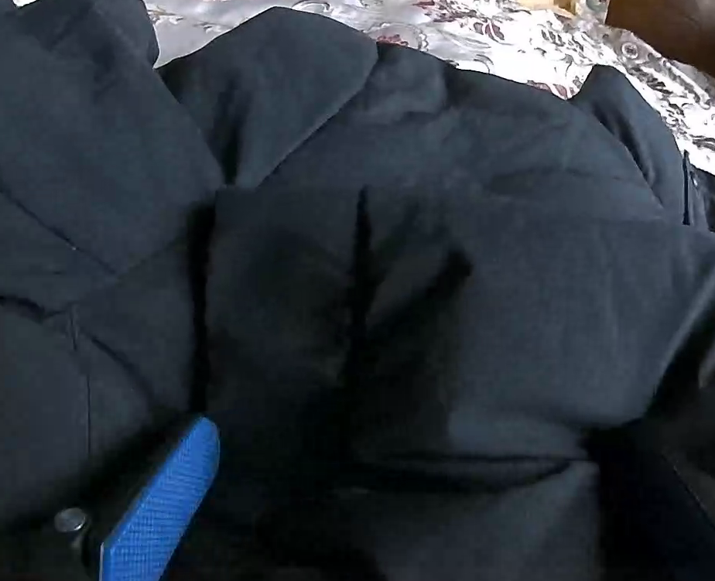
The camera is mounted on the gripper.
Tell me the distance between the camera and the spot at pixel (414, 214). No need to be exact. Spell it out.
twelve centimetres
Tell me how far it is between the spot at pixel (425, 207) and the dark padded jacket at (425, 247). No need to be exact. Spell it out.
one centimetre
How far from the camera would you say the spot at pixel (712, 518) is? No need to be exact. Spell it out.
six centimetres
